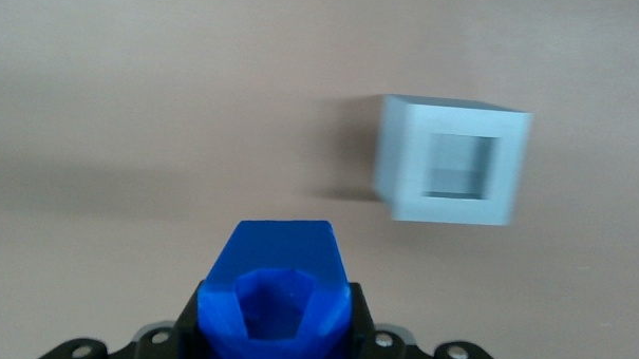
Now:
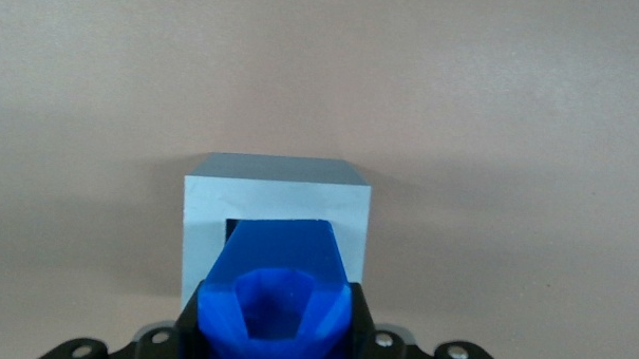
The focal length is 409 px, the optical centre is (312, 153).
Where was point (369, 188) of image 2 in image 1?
[526, 115]
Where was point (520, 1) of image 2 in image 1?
out of view
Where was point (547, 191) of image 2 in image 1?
[626, 127]
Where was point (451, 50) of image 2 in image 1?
[565, 19]
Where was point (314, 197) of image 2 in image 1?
[492, 120]
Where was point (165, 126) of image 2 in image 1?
[355, 74]
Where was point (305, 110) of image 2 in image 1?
[456, 63]
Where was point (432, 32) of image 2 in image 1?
[552, 5]
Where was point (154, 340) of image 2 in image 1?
on the gripper
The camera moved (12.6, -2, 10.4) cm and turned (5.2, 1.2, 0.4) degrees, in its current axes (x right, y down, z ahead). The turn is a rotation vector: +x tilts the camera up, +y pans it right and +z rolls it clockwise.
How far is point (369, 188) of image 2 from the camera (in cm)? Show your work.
Match in image 1: (526, 115)
Lens distortion: small
Corrected for the turn = (526, 115) rotated by (-5.2, -1.2, -0.4) degrees = (514, 151)
Disparity in x = 514 − 369 = 145 px
Pixels from centre = 514 − 312 = 202 px
Depth = (focal length × move right − pixels from centre × move ahead) / disparity = (409 × 12.6 − 202 × 10.4) / 145 = (5153.4 − 2100.8) / 145 = 3052.6 / 145 = 21.1 cm
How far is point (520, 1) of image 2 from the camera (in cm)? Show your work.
Match in image 1: out of view, so can't triangulate
Depth ≈ 27.4 cm
